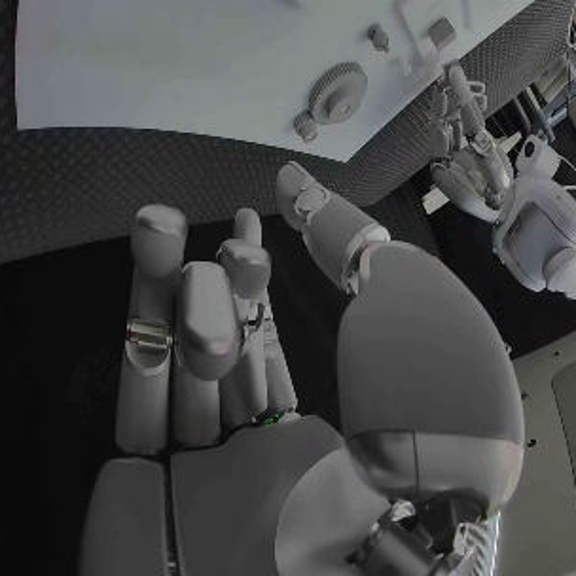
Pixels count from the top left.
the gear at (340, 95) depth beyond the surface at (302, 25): 61 mm
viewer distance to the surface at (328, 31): 147 mm
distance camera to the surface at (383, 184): 606 mm
